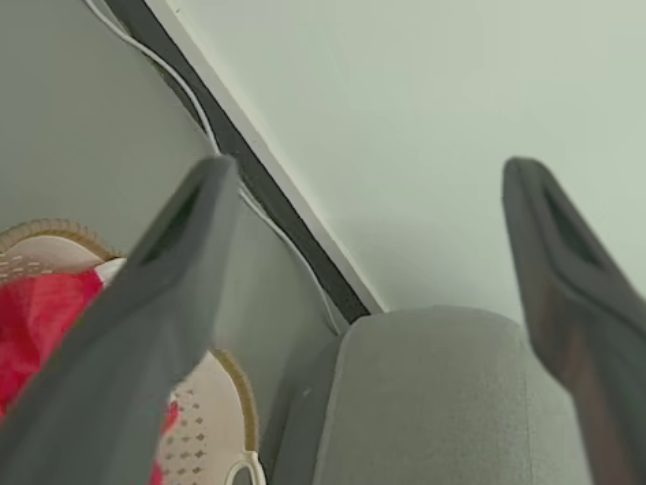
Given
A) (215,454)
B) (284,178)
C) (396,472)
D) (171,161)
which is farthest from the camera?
(284,178)

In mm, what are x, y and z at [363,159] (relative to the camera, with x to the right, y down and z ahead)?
(50, -97, 781)

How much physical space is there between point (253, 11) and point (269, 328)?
373 millimetres

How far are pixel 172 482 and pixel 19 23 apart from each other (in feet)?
1.340

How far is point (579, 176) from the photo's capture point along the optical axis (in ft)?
2.408

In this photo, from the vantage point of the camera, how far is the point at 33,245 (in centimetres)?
41.6

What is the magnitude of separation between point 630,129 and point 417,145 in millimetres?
225

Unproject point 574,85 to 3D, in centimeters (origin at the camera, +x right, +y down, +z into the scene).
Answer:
(25.5, -15.7, 65.2)

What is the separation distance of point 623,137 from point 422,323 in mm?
292

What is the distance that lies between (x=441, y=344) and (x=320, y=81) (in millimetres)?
306

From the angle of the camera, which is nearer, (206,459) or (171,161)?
(206,459)

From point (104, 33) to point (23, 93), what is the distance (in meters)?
0.131

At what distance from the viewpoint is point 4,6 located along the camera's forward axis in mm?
567

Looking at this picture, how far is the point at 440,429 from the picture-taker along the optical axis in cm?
64.3

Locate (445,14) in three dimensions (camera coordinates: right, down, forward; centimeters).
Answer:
(12.0, -22.0, 62.3)

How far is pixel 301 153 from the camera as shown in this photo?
793 millimetres

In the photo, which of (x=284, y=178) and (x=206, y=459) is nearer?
(x=206, y=459)

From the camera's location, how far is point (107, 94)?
65.7 cm

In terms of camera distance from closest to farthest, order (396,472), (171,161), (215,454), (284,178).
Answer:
(215,454), (396,472), (171,161), (284,178)

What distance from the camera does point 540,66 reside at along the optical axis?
643mm

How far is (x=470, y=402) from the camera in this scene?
0.651 meters

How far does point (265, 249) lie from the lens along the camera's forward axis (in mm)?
846
